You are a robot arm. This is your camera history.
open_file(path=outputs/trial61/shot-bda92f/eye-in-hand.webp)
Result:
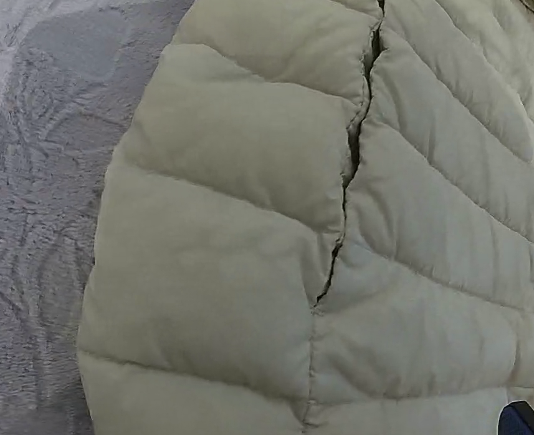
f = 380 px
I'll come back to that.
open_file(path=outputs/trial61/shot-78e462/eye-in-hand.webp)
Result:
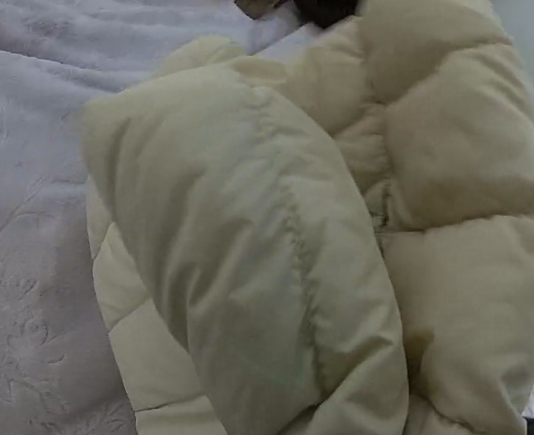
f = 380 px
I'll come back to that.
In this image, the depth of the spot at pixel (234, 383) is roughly 6.2 cm.
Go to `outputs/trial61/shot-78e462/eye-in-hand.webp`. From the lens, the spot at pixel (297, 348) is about 6.1 cm away.
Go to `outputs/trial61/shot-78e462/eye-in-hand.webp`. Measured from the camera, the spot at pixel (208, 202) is 6.7 cm away.
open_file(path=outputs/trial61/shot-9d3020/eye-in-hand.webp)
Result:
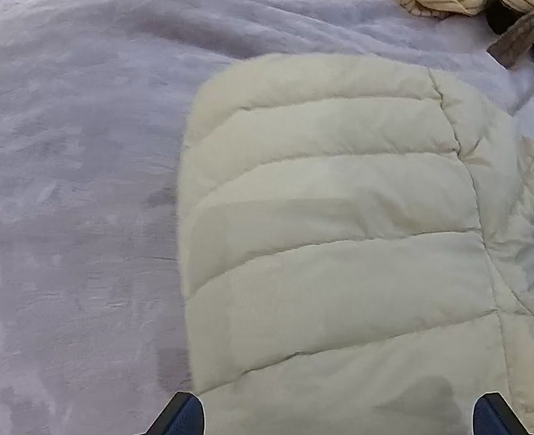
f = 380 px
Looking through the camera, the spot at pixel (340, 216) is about 15.4 cm away.
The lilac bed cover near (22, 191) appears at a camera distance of 29.3 cm.
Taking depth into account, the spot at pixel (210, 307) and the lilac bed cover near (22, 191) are 24.7 cm apart.
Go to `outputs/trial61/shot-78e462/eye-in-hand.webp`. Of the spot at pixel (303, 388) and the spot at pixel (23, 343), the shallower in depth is the spot at pixel (303, 388).
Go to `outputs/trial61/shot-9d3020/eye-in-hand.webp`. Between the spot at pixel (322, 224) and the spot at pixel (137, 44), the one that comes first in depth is the spot at pixel (322, 224).
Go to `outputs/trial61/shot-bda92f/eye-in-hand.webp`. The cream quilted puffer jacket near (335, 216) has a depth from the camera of 9.1 cm.
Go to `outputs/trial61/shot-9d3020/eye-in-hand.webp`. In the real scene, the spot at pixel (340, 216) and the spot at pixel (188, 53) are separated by 33.4 cm, point to point.
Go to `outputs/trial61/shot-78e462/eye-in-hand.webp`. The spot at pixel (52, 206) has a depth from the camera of 21.1 cm.
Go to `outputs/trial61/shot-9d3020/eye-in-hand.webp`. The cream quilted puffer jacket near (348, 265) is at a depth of 14.3 cm.
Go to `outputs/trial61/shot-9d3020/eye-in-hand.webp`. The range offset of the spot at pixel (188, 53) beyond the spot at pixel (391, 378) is 28.3 cm.
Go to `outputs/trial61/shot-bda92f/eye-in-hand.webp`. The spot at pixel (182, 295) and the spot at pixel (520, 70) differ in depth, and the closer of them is the spot at pixel (182, 295).
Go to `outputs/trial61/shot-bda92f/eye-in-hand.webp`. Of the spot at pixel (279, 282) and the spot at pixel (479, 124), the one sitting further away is the spot at pixel (479, 124).
